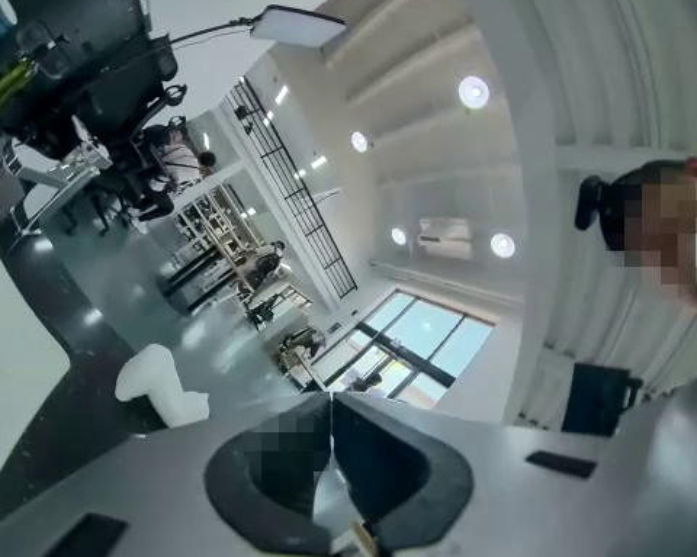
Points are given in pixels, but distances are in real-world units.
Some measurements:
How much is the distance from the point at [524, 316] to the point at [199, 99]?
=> 4.83m
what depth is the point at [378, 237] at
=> 7.58m
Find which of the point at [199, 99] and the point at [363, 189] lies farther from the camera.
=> The point at [363, 189]
